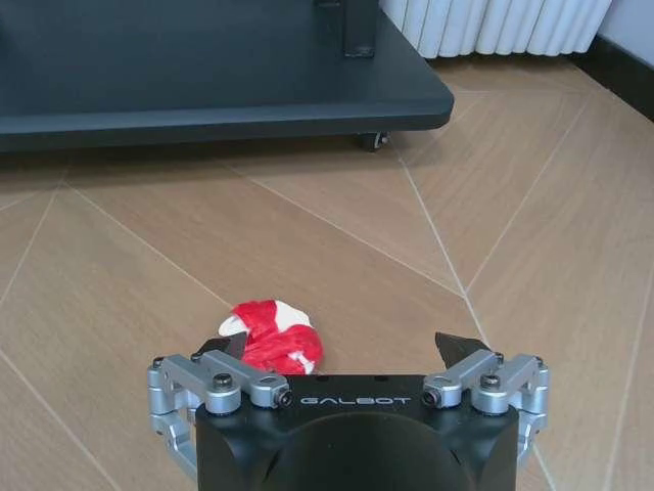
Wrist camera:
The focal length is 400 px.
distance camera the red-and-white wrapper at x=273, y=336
29.3cm
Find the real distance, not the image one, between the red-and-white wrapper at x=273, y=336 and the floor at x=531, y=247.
29.3cm
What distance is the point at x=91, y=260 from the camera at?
37.4cm
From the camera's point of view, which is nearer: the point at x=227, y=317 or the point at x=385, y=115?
the point at x=227, y=317
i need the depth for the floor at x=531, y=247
41.8cm
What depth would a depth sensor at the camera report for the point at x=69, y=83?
42.7cm
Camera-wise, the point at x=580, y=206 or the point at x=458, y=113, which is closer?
the point at x=580, y=206
